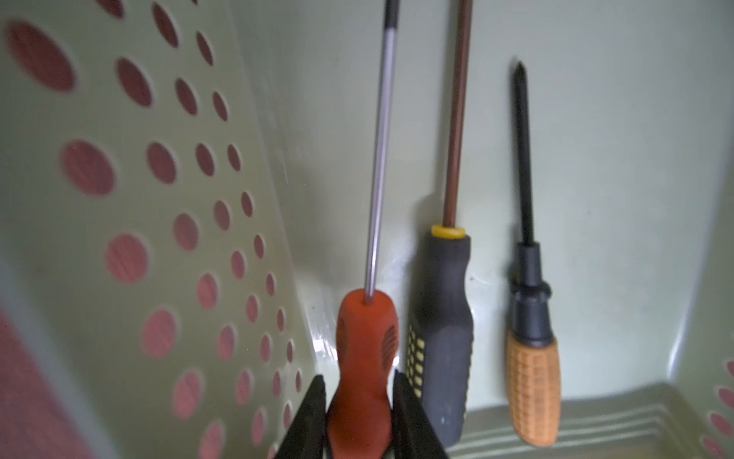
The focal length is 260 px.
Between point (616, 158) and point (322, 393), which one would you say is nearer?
point (322, 393)

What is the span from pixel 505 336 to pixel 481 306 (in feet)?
0.07

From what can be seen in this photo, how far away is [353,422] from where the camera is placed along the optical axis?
0.242ft

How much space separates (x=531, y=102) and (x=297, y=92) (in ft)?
0.31

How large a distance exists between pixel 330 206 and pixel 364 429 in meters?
0.08

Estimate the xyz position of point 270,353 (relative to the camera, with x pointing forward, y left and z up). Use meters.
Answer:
(0.098, 0.035, -0.043)

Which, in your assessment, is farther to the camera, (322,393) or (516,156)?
(516,156)

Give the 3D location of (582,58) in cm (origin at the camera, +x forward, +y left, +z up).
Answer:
(9.9, -8.5, 6.3)

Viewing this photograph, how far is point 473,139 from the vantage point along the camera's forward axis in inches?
4.26

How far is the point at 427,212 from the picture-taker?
11.7 cm

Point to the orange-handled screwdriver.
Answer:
[365, 337]

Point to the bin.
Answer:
(119,207)

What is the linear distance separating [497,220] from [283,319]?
0.10 m

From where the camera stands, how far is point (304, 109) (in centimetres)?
10.6

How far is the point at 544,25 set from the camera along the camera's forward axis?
96 millimetres

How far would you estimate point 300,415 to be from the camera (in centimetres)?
7.0

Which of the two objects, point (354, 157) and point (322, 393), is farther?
point (354, 157)

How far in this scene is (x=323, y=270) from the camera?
12.6cm

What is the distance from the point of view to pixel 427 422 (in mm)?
68
